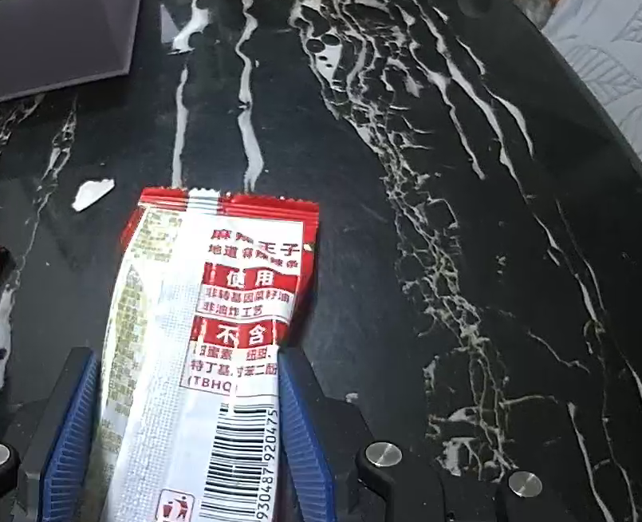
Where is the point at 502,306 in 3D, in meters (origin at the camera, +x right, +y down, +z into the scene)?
(0.059, 0.015, 0.150)

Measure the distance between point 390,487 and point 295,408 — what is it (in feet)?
0.098

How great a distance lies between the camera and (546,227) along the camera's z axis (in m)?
0.170

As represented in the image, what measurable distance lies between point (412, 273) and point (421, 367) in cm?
3.2

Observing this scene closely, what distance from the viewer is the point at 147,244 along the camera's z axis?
13.8cm

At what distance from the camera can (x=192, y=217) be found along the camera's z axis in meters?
0.147

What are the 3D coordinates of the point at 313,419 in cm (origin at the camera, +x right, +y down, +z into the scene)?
(0.0, 3.1, 9.3)

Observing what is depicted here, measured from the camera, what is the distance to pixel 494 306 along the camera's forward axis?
150 millimetres

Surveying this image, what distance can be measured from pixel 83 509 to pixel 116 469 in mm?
13

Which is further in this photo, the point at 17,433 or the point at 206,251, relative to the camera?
the point at 206,251

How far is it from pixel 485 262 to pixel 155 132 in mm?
139

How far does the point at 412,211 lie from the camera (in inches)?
6.73

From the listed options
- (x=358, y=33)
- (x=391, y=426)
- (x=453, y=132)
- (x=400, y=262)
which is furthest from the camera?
(x=358, y=33)

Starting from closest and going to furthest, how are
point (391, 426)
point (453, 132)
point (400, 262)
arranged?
point (391, 426) → point (400, 262) → point (453, 132)

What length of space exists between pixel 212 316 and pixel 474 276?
3.34 inches

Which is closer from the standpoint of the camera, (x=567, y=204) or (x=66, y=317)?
(x=66, y=317)

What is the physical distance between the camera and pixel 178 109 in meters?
0.201

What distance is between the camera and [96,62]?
20.7 cm

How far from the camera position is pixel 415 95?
21.0cm

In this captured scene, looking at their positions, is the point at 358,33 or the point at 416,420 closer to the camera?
the point at 416,420

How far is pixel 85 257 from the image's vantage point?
0.504 feet

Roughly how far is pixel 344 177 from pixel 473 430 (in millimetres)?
98

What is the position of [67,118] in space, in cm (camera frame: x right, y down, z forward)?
(-11.5, -6.6, 19.8)
